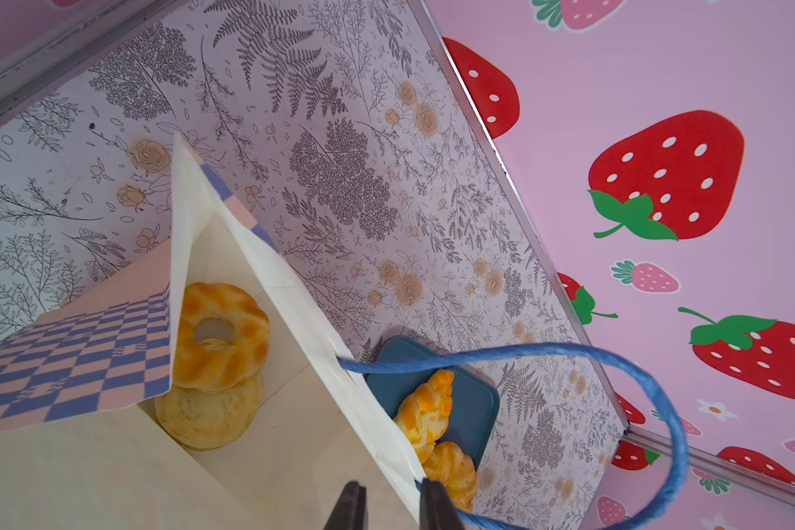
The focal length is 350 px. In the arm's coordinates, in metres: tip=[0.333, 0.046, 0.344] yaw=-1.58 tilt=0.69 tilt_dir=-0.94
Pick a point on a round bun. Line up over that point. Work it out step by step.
Round bun: at (213, 364)
Going straight down, the gripper lands at: (233, 332)
Offset right in the image: about -0.019 m
Offset up in the image: about -0.021 m
Image right, in the arm's axes = (cos(yaw), sin(yaw)) = (cos(-1.58), sin(-1.58)) = (-0.009, -1.000)
Image up, in the arm's axes = (-sin(yaw), cos(yaw)) = (1.000, -0.009)
Move = offset right * image right + offset up * image up = -0.019 * (-0.009, -1.000) + (-0.021) * (1.000, -0.009) = (-0.021, 0.019) m
New position = tip + move = (0.333, 0.046) + (-0.021, 0.019) = (0.312, 0.065) m
Length of the move = sqrt((-0.021)^2 + 0.019^2) = 0.028 m
Lined up to begin with (within 0.02 m)? 0.028 >= 0.02, so no
